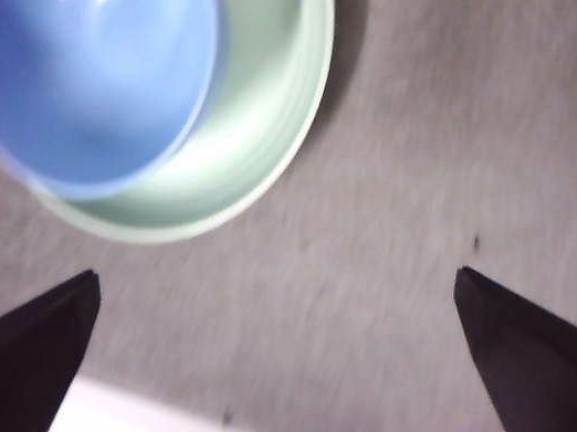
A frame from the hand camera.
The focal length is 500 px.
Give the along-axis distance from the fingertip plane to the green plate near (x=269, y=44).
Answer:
Something like 15.6 centimeters.
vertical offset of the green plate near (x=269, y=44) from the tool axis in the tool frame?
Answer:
It's 3.8 centimeters up.
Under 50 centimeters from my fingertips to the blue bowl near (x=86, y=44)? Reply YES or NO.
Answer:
YES.
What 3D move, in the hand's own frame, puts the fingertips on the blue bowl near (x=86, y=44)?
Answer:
Move 10.8 centimeters left, 3.4 centimeters up and 18.4 centimeters forward.
